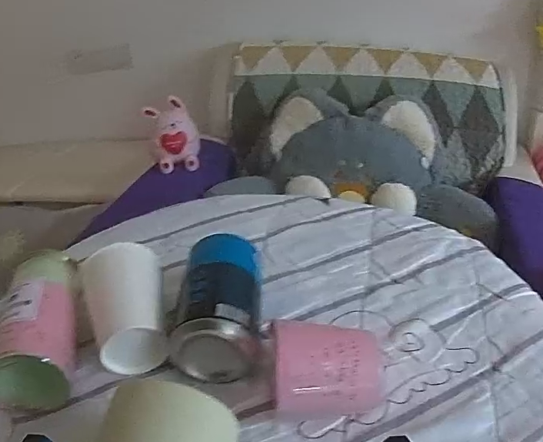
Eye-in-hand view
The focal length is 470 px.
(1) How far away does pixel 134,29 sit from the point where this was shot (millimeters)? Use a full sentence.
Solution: Pixel 134,29 has a depth from the camera of 1329 mm.
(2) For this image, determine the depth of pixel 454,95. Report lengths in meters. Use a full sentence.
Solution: The distance between the lens and pixel 454,95 is 1.025 m.
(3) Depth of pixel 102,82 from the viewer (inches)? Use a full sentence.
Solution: In this image, the depth of pixel 102,82 is roughly 56.9 in.
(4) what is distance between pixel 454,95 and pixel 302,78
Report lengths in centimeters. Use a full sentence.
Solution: The actual distance between pixel 454,95 and pixel 302,78 is close to 35.5 cm.
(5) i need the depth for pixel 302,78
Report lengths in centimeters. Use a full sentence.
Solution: The estimated depth of pixel 302,78 from the camera is 110.4 cm.
